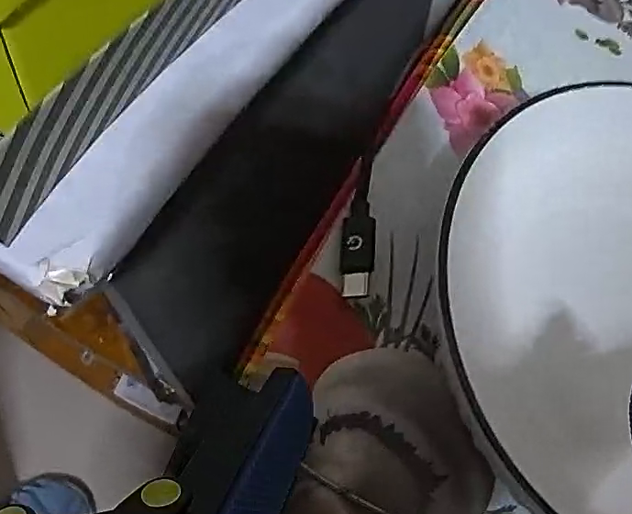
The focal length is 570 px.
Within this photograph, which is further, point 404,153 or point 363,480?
point 404,153

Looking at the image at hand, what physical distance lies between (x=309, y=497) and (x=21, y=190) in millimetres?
132

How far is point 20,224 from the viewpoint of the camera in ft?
0.59

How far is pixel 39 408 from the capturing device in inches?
31.88

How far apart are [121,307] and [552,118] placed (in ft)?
0.68

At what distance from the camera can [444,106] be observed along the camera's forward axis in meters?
0.20

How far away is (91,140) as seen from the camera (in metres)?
0.20

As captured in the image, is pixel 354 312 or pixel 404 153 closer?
pixel 354 312

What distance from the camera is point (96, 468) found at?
0.77 m

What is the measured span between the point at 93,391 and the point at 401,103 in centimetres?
78.7

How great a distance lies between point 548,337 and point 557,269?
0.080ft

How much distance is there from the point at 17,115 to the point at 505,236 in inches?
6.40

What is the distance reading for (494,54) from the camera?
0.21 m

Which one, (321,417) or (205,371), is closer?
(321,417)

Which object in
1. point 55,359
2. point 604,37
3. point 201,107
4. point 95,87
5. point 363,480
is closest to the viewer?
point 363,480

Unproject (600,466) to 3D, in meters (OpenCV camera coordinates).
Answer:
(0.075, 0.060, 0.134)

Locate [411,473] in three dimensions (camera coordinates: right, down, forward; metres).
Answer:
(0.023, 0.058, 0.141)

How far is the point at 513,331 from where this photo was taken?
0.505ft

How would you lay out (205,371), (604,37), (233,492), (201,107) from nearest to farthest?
(233,492)
(201,107)
(604,37)
(205,371)

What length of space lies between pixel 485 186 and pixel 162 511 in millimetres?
124

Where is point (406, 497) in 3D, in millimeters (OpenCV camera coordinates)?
(21, 64, 138)

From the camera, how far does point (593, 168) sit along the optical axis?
0.18 meters

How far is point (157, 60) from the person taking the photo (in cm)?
21.1
